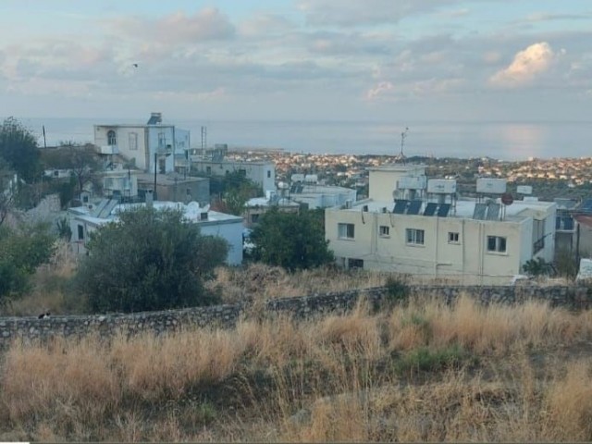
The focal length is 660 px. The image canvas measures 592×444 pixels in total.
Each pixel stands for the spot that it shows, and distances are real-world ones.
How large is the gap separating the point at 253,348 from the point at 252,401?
8.10ft

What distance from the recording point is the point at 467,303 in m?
11.1

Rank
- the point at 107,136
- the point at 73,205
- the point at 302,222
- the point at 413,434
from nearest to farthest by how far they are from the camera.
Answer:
the point at 413,434
the point at 302,222
the point at 73,205
the point at 107,136

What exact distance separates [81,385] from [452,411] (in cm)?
376

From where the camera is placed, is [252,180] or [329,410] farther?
[252,180]

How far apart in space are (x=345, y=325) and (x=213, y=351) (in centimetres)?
249

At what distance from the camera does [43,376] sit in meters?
7.01

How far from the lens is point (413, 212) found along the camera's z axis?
28656mm

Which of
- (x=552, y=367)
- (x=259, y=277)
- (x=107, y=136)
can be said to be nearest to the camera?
(x=552, y=367)

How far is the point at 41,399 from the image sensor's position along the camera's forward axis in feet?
20.8

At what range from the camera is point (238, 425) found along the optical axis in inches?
217

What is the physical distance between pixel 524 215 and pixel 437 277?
16.2 feet

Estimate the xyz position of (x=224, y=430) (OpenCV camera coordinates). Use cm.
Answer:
(-58, 170, 535)

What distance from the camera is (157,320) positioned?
1036 centimetres

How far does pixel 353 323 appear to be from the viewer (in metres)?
9.68

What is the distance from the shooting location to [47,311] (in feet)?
43.9

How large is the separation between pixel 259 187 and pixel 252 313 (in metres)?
40.5

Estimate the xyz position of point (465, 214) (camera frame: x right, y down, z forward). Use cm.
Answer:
(744, -34, 2878)

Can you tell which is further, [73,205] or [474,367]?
[73,205]

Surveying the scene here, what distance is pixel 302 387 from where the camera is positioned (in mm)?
6535

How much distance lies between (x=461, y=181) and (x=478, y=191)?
36.2 metres

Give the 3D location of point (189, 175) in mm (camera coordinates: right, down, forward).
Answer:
(-8308, -3632, 51031)
